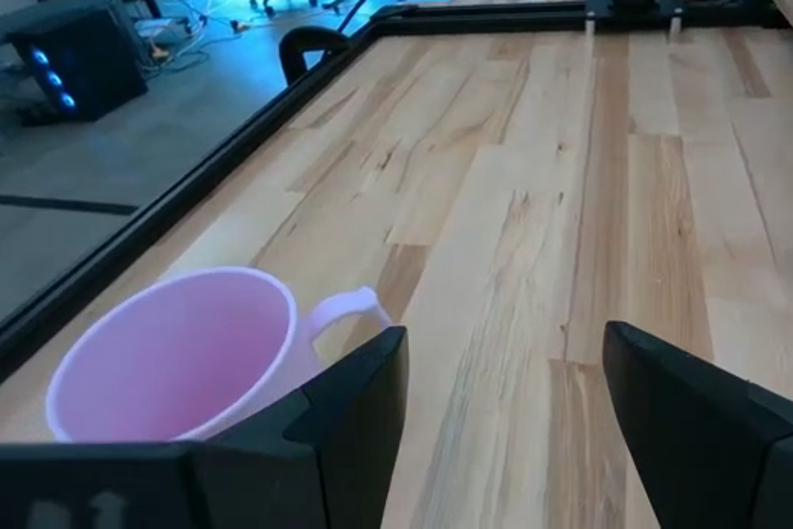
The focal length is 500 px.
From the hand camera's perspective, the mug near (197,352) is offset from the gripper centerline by 6 centimetres down.
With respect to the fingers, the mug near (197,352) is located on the left.
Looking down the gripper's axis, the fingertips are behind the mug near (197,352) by 9 centimetres.
